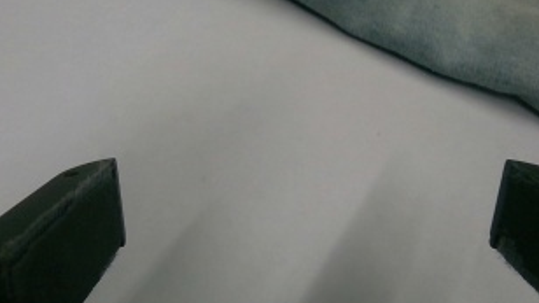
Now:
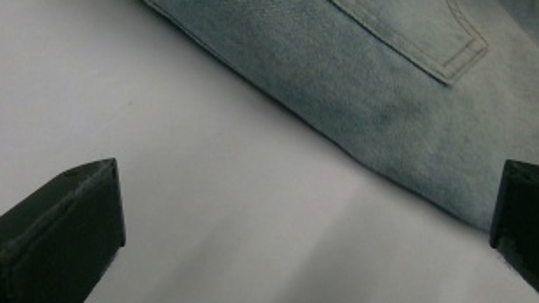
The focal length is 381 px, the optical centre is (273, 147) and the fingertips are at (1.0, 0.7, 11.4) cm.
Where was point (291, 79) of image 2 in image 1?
out of view
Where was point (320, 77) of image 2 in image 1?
out of view
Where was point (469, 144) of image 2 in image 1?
[438, 9]
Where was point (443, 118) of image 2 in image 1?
out of view
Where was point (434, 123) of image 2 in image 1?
out of view
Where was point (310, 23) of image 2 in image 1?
out of view
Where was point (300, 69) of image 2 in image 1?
out of view
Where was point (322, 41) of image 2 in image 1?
out of view
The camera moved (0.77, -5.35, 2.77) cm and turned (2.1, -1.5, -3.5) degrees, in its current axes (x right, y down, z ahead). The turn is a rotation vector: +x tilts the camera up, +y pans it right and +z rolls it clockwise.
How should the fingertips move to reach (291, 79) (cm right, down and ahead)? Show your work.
In image 1: out of view, so can't triangulate
Depth by eye ≈ 15.4 cm
Right of the camera = (x − centre x) × depth / focal length = (291 − 273) × 15.4 / 381 = 0.7 cm
Down from the camera = (y − centre y) × depth / focal length = (79 − 147) × 15.4 / 381 = -2.7 cm
Offset = (right, down, depth) − fingertips = (0.7, -2.7, 15.4) − (1.0, 0.7, 11.4) = (-0.3, -3.4, 4.0) cm
Is that point where the fingertips would close? no
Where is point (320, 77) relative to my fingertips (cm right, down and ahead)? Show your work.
In image 1: out of view, so can't triangulate
Depth by eye ≈ 15.0 cm
Right of the camera = (x − centre x) × depth / focal length = (320 − 273) × 15.0 / 381 = 1.9 cm
Down from the camera = (y − centre y) × depth / focal length = (77 − 147) × 15.0 / 381 = -2.8 cm
Offset = (right, down, depth) − fingertips = (1.9, -2.8, 15.0) − (1.0, 0.7, 11.4) = (0.9, -3.5, 3.6) cm
Is that point where the fingertips would close? no
